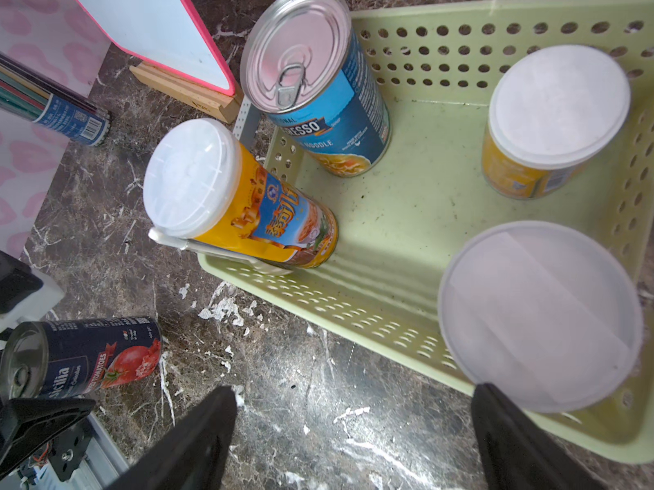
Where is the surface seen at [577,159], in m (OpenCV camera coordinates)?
(0.136, -0.043, 0.137)

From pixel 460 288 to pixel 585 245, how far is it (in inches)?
1.81

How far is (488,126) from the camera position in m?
0.165

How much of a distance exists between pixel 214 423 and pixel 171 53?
35.3 cm

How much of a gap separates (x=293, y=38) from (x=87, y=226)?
471 mm

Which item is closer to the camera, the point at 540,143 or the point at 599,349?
the point at 599,349

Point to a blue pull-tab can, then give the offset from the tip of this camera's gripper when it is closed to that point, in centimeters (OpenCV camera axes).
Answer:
(313,85), offset (-1.7, -14.6, 8.3)

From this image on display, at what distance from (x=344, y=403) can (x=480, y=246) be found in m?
0.199

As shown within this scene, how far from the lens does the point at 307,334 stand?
0.274m

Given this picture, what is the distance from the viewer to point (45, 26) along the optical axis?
0.510 metres

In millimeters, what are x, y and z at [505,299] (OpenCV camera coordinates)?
(70, 20, 101)

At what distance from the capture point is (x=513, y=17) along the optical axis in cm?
15.8

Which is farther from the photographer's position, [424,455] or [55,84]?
[55,84]

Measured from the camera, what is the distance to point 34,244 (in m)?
0.544

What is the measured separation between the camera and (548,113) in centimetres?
14.3

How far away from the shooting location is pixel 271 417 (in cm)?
27.9

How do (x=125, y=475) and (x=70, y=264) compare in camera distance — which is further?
(x=70, y=264)

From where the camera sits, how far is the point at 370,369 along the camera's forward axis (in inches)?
9.53
